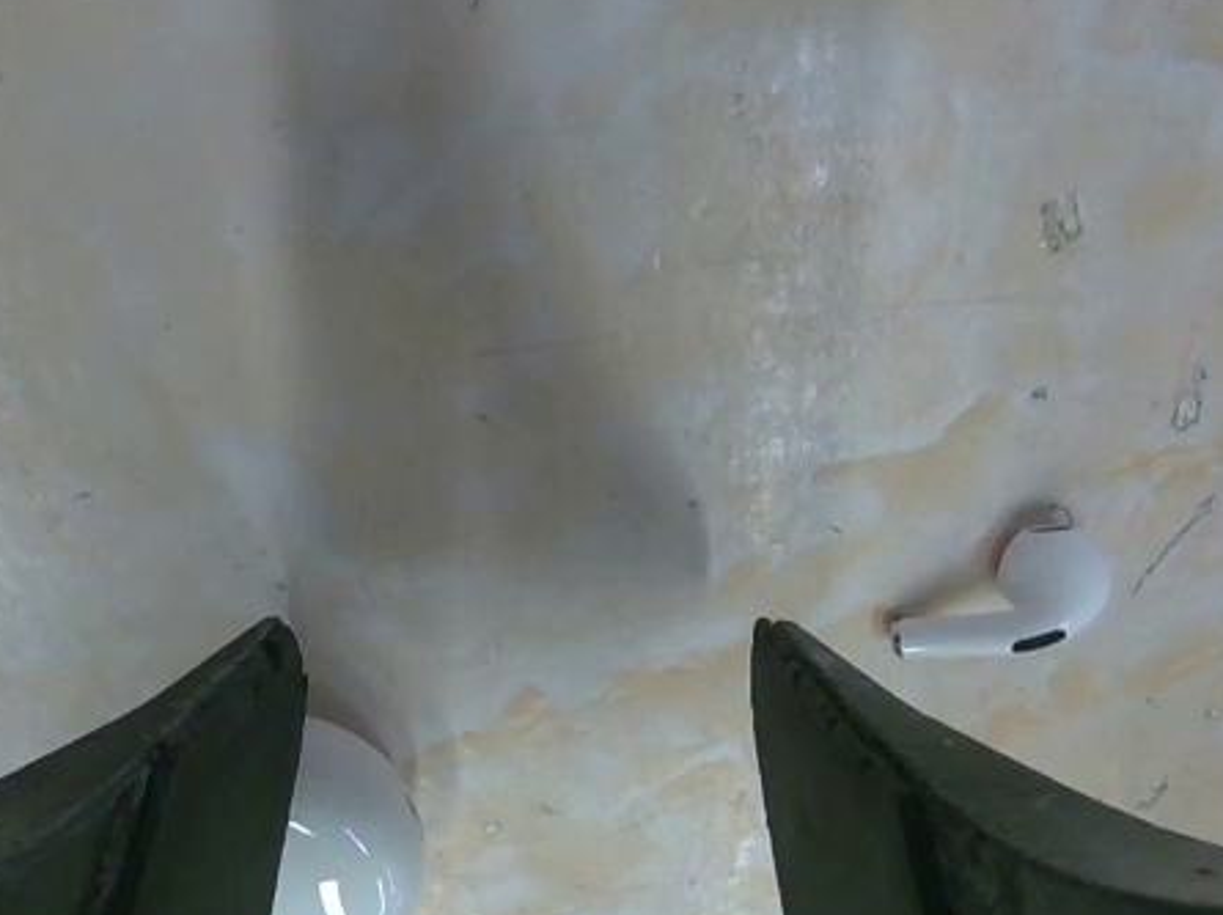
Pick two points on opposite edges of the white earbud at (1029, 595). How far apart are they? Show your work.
Real size ≈ 2.6 cm
Edges: (949, 655), (1095, 547)
Size in pixels = √((1095 - 949)² + (655 - 547)²) = 182 px
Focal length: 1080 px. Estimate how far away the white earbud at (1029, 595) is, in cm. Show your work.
Depth = focal length × real size / size in pixels = 1080 × 2.6 / 182 = 15.4 cm
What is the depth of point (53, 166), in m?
0.124
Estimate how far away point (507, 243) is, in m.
0.134
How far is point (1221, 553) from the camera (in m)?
0.171
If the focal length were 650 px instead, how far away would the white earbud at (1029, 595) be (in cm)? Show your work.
Depth = focal length × real size / size in pixels = 650 × 2.6 / 182 = 9.3 cm
